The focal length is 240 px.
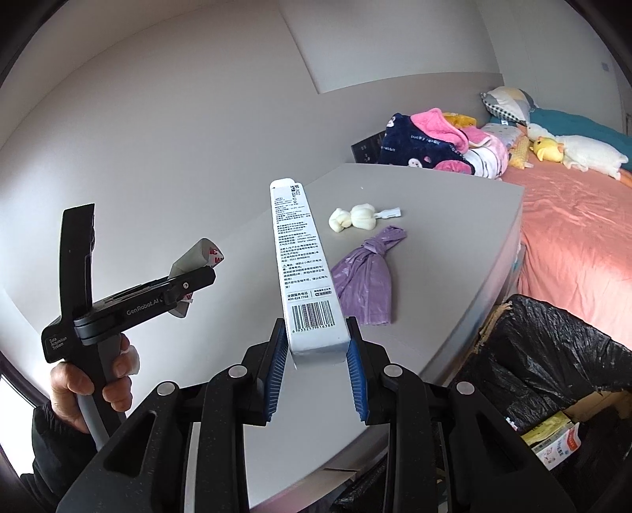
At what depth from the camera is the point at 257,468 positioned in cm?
15.1

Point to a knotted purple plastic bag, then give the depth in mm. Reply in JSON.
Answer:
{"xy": [367, 280], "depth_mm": 256}

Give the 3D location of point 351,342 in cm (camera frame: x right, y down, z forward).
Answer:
(1.5, 3.3, 10.0)

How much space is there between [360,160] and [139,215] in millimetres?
615

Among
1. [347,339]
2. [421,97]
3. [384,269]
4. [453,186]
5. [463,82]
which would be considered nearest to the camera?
[347,339]

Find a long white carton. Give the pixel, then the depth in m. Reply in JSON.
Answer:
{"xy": [304, 268], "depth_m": 0.130}

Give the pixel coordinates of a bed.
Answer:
(576, 221)

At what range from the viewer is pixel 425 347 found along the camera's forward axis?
7.52 inches

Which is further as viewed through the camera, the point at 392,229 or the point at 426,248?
the point at 392,229

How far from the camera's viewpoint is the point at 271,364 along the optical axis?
8.3 centimetres

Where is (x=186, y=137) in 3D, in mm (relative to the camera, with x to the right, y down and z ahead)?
(-275, -271, 408)

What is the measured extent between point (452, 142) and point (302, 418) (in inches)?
26.40

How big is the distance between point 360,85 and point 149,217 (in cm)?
68.9

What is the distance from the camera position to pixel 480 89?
1.063 meters

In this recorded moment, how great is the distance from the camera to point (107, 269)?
0.389 m

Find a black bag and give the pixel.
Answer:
[545, 355]

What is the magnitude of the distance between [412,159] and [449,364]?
54.8cm

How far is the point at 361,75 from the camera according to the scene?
579 mm

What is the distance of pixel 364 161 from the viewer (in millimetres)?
689

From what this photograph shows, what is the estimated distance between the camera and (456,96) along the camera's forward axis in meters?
0.905

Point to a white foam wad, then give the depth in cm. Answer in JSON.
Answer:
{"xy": [353, 219], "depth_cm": 36.1}

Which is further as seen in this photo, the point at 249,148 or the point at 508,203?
the point at 249,148
